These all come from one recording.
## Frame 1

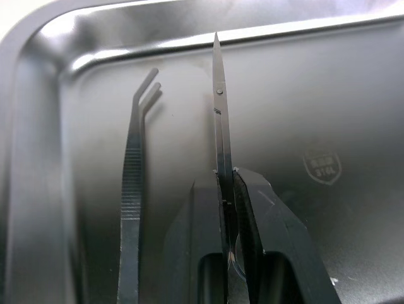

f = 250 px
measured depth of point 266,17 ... 163 millimetres
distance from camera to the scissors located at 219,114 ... 109 millimetres
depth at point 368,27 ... 176 millimetres
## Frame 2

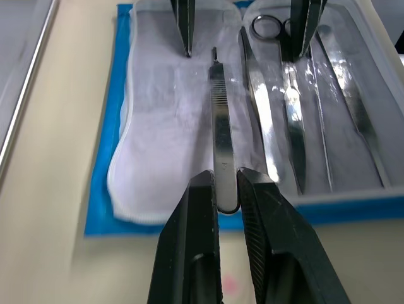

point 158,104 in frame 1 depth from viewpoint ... 149 millimetres
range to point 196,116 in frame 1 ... 149 millimetres
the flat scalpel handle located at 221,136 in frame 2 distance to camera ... 117 millimetres
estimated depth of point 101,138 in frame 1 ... 135 millimetres
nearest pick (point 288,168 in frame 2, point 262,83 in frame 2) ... point 288,168 in frame 2
